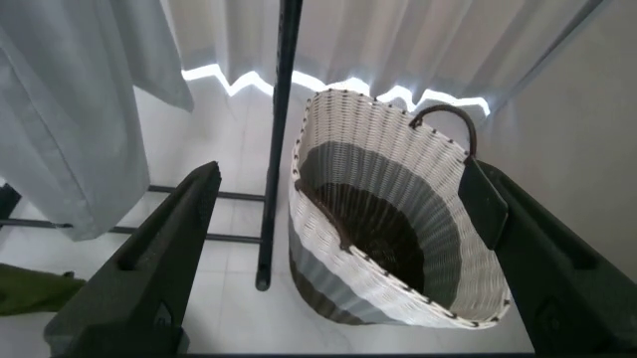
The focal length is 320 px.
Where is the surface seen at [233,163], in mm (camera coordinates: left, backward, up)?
(279, -1081, 50)

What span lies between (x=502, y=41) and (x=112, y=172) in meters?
1.333

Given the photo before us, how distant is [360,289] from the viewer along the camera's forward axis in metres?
0.563

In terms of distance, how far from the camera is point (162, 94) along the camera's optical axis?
27.93 inches

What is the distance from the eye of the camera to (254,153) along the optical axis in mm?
1119

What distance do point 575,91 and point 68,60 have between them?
4.050ft

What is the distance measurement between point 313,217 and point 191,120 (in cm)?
80.0

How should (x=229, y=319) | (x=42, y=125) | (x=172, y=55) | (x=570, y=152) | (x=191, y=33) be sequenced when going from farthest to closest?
(x=191, y=33) > (x=570, y=152) > (x=229, y=319) > (x=172, y=55) > (x=42, y=125)

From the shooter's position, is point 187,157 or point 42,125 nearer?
point 42,125

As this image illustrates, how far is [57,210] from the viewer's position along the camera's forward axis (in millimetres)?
565

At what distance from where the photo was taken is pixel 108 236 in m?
0.870

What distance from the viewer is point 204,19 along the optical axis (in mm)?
1127

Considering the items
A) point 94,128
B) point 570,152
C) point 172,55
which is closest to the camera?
point 94,128

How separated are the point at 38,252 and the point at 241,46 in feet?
2.929

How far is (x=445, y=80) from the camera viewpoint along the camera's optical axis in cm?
135.0

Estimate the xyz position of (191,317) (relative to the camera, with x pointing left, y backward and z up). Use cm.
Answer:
(31.1, -79.7, -34.6)

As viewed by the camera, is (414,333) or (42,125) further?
(414,333)

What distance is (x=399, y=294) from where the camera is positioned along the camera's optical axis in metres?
0.481

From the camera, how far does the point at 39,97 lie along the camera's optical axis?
1.453ft

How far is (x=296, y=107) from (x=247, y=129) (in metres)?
0.215

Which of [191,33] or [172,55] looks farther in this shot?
[191,33]

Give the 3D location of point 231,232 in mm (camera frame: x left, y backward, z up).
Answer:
(249, -943, -157)

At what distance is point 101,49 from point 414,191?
0.681 meters
